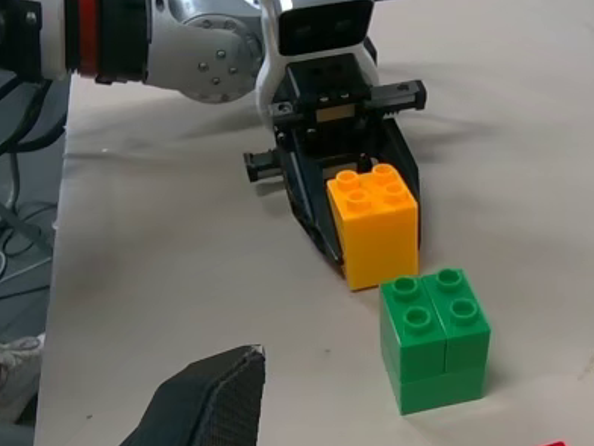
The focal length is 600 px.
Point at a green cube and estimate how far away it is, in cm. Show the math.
Position in the image: (465, 325)
Opposite edges: (447, 268), (471, 367)
Span in pixels = sqrt((471 - 447)^2 + (367 - 268)^2) = 102 px
Physical span: about 3.5 cm
Distance = focal length * physical span / span in pixels = 600 * 3.5 / 102 = 20.6 cm
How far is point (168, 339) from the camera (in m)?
0.241
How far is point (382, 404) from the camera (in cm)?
21.5
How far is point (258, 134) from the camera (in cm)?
35.4
